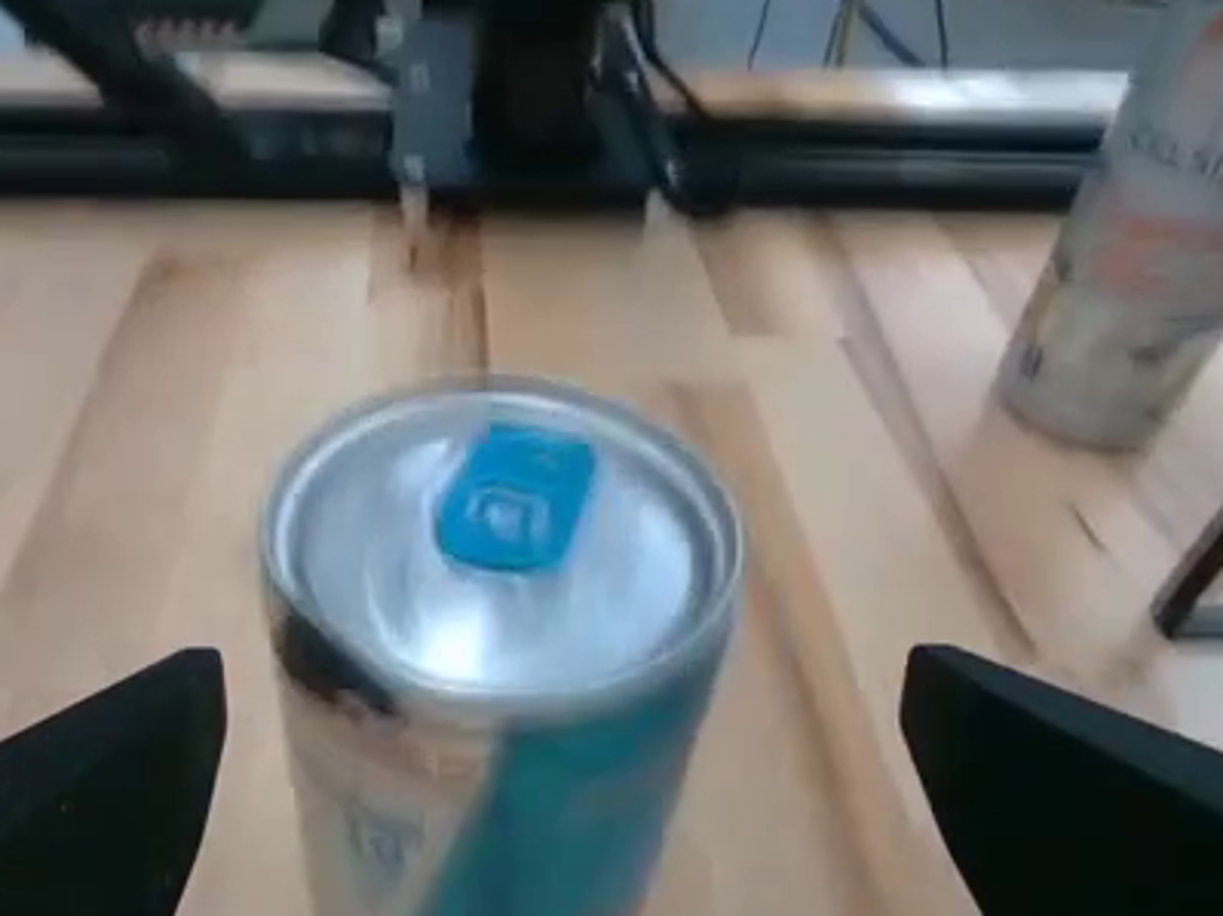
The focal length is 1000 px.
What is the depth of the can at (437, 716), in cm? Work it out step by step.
Actual size ≈ 4.5 cm
Opposite edges: (285, 718), (702, 713)
Size in pixels = √((702 − 285)² + (718 − 713)²) = 417 px
Depth = focal length × actual size / size in pixels = 1000 × 4.5 / 417 = 10.8 cm
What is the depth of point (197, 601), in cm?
27.6
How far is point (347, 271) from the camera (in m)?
0.407
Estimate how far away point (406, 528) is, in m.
0.107
